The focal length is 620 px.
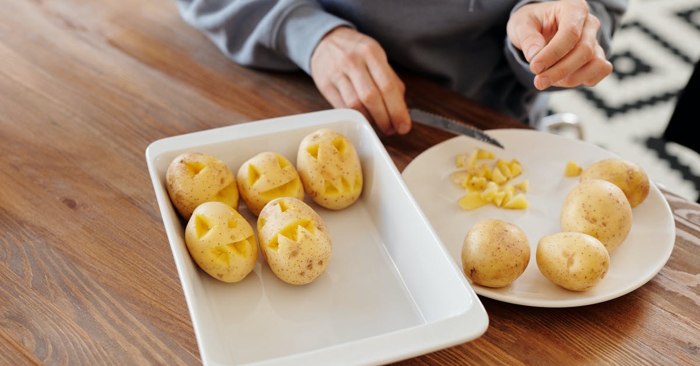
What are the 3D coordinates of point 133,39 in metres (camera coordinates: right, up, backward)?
(-0.39, 0.26, -1.11)

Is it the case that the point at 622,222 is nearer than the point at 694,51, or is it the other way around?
the point at 622,222

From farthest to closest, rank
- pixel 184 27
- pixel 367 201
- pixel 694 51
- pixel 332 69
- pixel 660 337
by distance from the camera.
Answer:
pixel 694 51 > pixel 184 27 > pixel 332 69 > pixel 367 201 > pixel 660 337

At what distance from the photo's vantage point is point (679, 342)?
67cm

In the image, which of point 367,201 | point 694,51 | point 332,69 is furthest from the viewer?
point 694,51

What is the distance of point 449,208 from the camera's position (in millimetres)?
821

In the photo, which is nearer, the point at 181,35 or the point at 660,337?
the point at 660,337

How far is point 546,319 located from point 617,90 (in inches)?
72.8

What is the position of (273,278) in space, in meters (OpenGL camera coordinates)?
(-0.09, -0.11, -0.70)

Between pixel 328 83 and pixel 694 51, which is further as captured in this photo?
pixel 694 51

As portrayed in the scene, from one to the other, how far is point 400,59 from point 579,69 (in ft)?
1.26

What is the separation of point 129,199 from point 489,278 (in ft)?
1.53

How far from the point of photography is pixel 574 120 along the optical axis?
4.14 feet

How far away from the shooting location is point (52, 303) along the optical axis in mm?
669

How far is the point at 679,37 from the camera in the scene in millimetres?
2504

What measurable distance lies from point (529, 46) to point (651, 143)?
1.48 metres

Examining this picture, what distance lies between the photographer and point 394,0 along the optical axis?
1084 mm

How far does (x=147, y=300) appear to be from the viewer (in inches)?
26.7

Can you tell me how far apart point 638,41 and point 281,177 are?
7.28ft

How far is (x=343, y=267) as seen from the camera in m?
0.72

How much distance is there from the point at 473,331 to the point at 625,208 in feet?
0.98

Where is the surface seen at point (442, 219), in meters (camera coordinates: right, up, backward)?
(0.12, -0.05, -0.80)

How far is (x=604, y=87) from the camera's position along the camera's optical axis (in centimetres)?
230
